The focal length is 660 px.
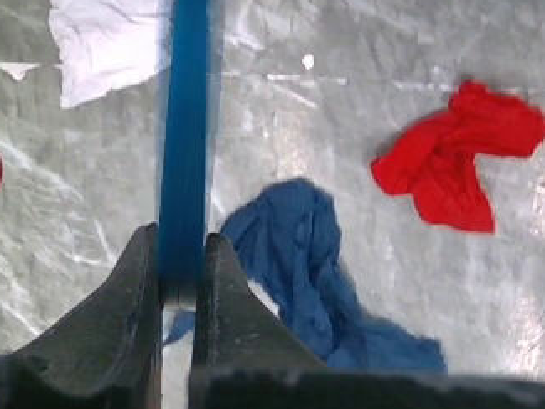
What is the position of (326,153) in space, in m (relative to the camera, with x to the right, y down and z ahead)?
(0.027, -0.026, 0.337)

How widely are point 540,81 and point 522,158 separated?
0.039 m

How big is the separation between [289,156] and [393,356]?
4.62 inches

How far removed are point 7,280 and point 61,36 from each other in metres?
0.151

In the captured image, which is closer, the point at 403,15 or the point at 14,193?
the point at 403,15

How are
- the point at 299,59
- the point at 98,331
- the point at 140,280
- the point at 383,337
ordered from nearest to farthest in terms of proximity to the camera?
the point at 98,331, the point at 140,280, the point at 299,59, the point at 383,337

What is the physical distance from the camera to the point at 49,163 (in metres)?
0.362

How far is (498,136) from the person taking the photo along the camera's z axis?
310mm

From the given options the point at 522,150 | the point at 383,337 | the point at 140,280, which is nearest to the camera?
the point at 140,280

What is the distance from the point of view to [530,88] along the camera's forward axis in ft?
1.036

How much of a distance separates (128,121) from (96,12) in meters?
0.059

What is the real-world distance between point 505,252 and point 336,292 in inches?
3.37

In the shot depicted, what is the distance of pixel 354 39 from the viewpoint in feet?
1.056

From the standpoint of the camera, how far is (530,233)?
331mm

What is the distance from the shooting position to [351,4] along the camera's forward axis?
31.9 centimetres

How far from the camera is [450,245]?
339 millimetres

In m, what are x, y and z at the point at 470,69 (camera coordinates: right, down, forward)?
(0.094, -0.065, 0.318)

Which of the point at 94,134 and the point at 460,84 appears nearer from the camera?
the point at 460,84

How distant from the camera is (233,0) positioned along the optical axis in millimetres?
326

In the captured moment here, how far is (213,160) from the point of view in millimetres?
347

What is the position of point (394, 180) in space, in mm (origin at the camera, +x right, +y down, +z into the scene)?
(59, -12, 324)

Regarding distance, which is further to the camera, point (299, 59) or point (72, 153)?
point (72, 153)
